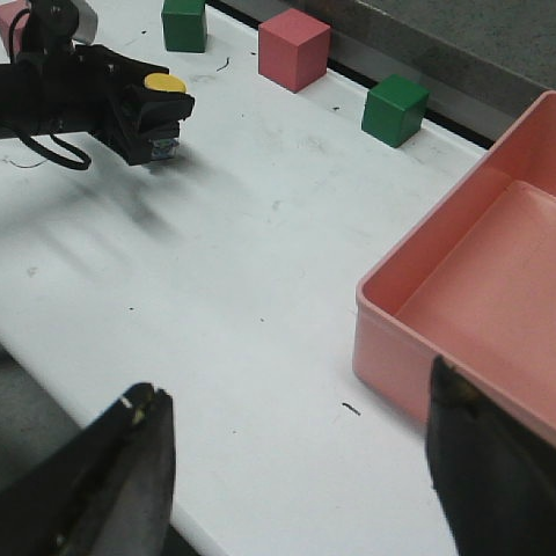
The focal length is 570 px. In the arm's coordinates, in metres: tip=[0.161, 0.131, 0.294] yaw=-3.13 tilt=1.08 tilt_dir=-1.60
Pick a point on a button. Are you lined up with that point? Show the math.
Button: pixel (156, 81)
Where the gripper would land if it went straight down: below the image
Offset right in the image: about -0.104 m
Offset up in the image: about 0.400 m
Image right, in the arm's axes = (cos(yaw), sin(yaw)) = (cos(-3.13), sin(-3.13)) = (-1.000, -0.012)
Image up, in the arm's axes = (-sin(yaw), cos(yaw)) = (0.012, -1.000)
Move = offset right * image right + offset up * image up = -0.104 * (-1.000, -0.012) + 0.400 * (0.012, -1.000) = (0.109, -0.399) m
New position = tip + move = (0.161, 0.131) + (0.109, -0.399) = (0.270, -0.268) m
Distance to move = sqrt(0.109^2 + (-0.399)^2) = 0.414 m
Lined up (within 0.02 m)? 0.414 >= 0.02, so no
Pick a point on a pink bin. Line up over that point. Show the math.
Pink bin: pixel (525, 280)
Where the gripper would land if it went straight down: below the image
Offset right in the image: about 0.223 m
Offset up in the image: about 0.268 m
Image right, in the arm's axes = (cos(yaw), sin(yaw)) = (cos(-3.13), sin(-3.13)) = (-1.000, -0.012)
Image up, in the arm's axes = (-sin(yaw), cos(yaw)) = (0.012, -1.000)
Move = offset right * image right + offset up * image up = 0.223 * (-1.000, -0.012) + 0.268 * (0.012, -1.000) = (-0.220, -0.271) m
New position = tip + move = (0.161, 0.131) + (-0.220, -0.271) = (-0.059, -0.140) m
Distance to move = sqrt((-0.220)^2 + (-0.271)^2) = 0.349 m
Lined up already (within 0.02 m)? 0.349 >= 0.02, so no
